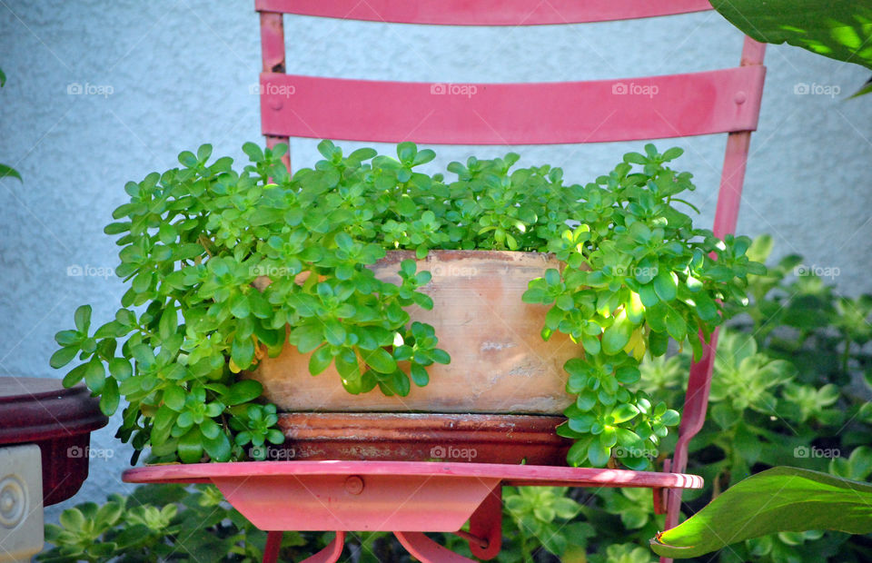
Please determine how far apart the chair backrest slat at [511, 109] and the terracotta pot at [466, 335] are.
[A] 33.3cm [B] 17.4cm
A

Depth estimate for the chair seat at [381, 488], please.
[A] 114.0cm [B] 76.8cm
B

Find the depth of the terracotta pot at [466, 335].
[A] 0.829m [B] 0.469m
A

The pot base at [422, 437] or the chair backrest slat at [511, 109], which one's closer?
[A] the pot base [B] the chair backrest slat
A

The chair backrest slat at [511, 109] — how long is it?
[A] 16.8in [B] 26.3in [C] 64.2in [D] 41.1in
A

